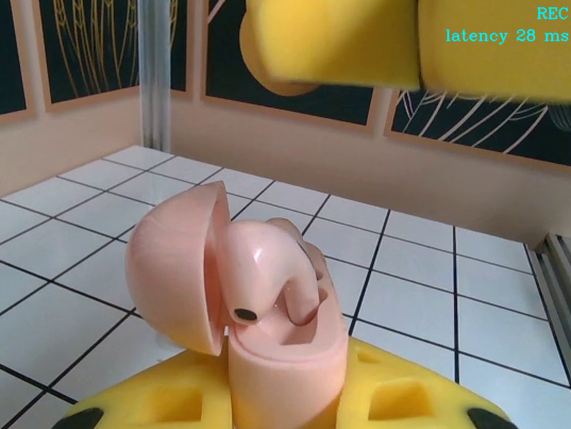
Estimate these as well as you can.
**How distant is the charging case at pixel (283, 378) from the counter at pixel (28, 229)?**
0.543 m

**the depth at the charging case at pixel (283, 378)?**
0.062 m

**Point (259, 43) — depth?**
0.077 m

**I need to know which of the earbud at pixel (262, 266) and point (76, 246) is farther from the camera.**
point (76, 246)

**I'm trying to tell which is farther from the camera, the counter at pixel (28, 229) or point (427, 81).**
the counter at pixel (28, 229)

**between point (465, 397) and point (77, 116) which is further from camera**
point (77, 116)

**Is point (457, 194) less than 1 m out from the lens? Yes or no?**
yes

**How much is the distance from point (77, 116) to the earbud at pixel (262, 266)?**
0.701 m

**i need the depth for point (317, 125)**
0.741 m

